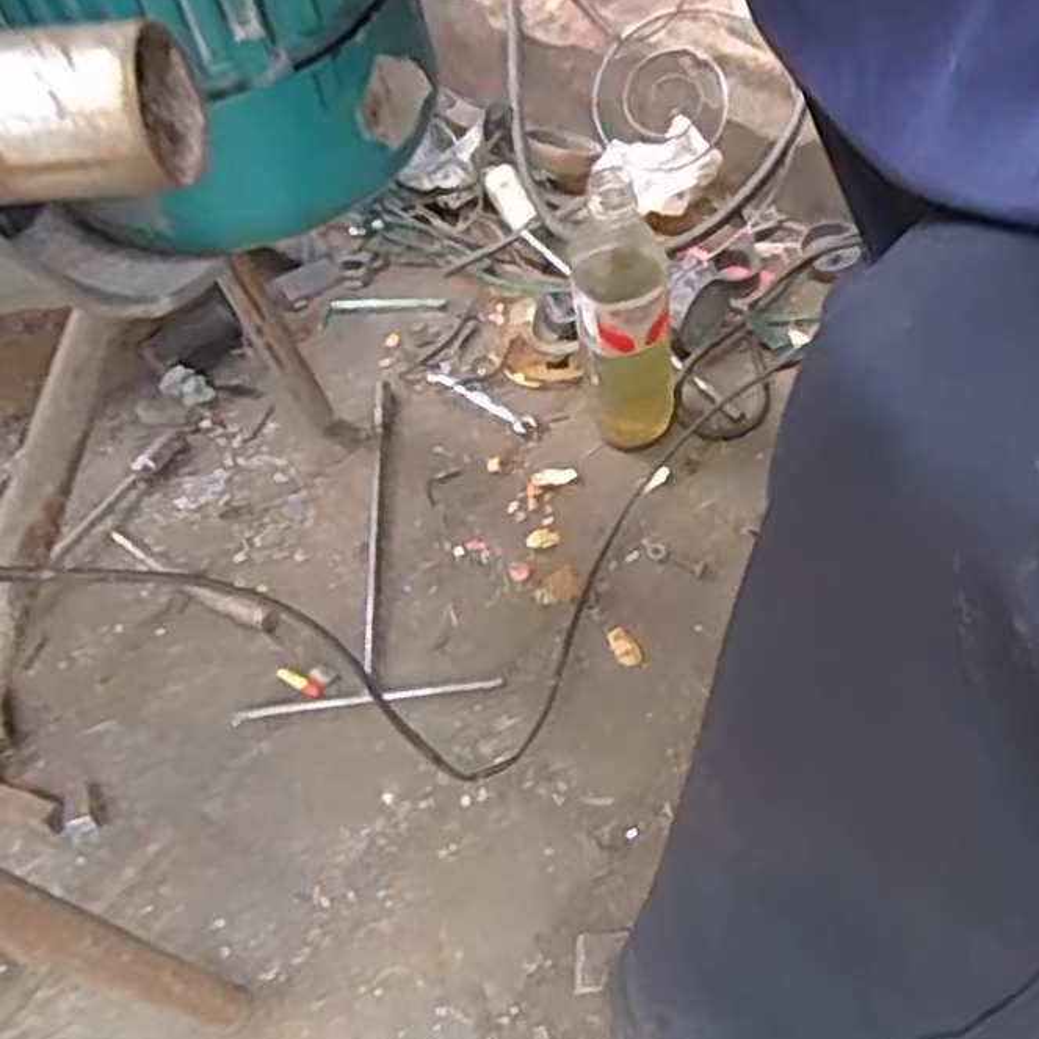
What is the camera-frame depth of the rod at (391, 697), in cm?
73.3
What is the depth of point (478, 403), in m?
0.900
